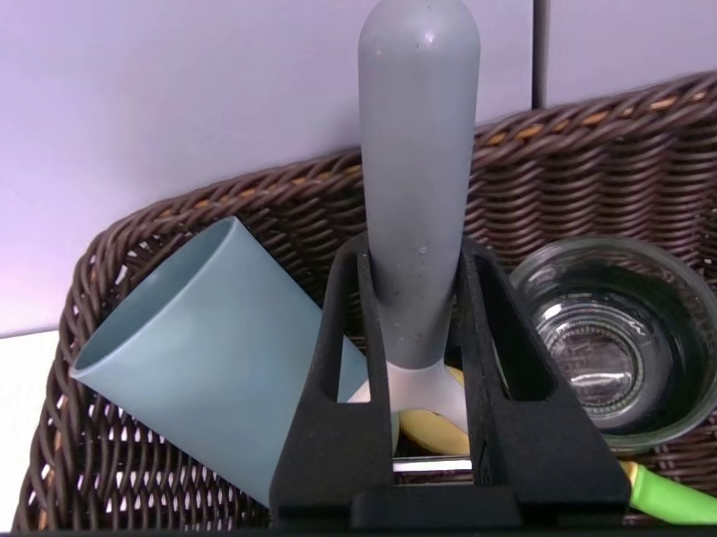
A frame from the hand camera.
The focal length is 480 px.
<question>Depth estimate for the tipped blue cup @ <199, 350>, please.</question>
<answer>about 140 millimetres</answer>
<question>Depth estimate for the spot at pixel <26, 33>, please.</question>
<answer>about 133 millimetres</answer>
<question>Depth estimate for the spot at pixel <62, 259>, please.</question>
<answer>about 248 millimetres</answer>
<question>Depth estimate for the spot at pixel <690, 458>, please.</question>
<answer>about 185 millimetres</answer>
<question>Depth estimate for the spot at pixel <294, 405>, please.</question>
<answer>about 158 millimetres</answer>
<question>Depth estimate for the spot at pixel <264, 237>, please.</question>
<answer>about 196 millimetres</answer>
